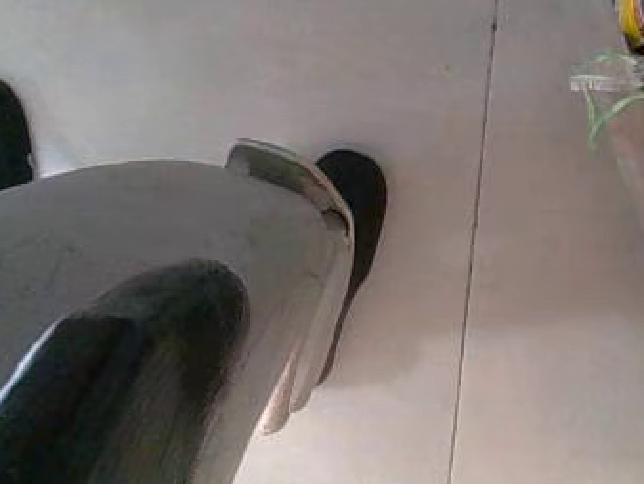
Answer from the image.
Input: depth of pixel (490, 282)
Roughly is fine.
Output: I'd say 0.63 m.
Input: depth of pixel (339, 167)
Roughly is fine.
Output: I'd say 0.62 m.
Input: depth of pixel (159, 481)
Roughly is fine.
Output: I'd say 0.08 m.
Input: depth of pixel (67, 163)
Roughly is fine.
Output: I'd say 0.65 m.
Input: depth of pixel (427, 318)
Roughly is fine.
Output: I'd say 0.64 m.
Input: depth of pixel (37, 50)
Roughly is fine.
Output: I'd say 0.64 m.
